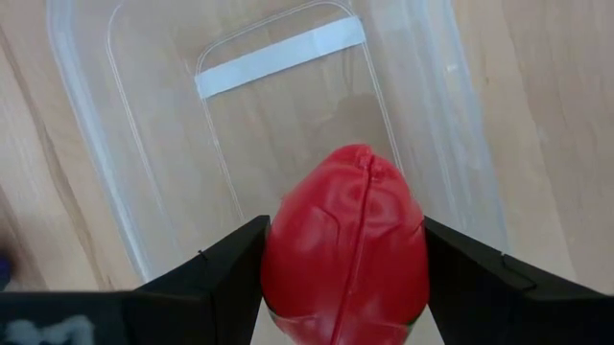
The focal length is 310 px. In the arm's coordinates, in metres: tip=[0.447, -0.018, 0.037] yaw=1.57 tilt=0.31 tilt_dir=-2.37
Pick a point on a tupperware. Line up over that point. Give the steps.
Tupperware: pixel (125, 144)
Spot straight below the gripper: (338, 226)
Gap right in the image ≈ -0.118 m
Gap up in the image ≈ 0.027 m
Image right, in the arm's axes = (cos(yaw), sin(yaw)) = (cos(1.57), sin(1.57)) = (0.001, 1.000)
Image up, in the arm's axes = (-sin(yaw), cos(yaw)) = (-1.000, 0.001)
Move = gap right × image right + gap up × image up = -0.118 × (0.001, 1.000) + 0.027 × (-1.000, 0.001) = (-0.027, -0.118) m
Goal = tip + move = (0.447, -0.018) + (-0.027, -0.118) = (0.420, -0.136) m
Length of the move = √((-0.027)² + (-0.118)²) = 0.121 m
Lined up before moving (within 0.02 m)? 0.121 ≥ 0.02, so no
